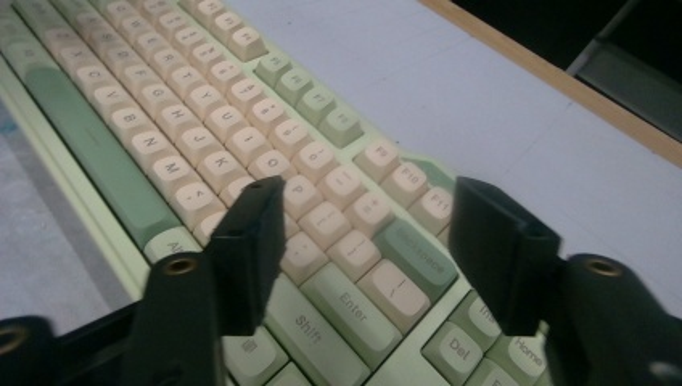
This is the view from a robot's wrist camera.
Can you tell me which is farther away, point (338, 174) or point (274, 230)?
(A) point (338, 174) (B) point (274, 230)
Answer:
A
How much farther from the viewer is point (267, 50) than point (123, 248)?
(A) 6.1 inches (B) 3.2 inches (C) 0.9 inches (D) 1.7 inches
Answer:
B
How far away does point (414, 203) sit from the point where this was shot?
(A) 13.9 inches (B) 6.6 inches
Answer:
B
For the log: distance between point (123, 248) and point (60, 248)?
(A) 1.6 inches (B) 2.4 inches (C) 3.7 inches
Answer:
A
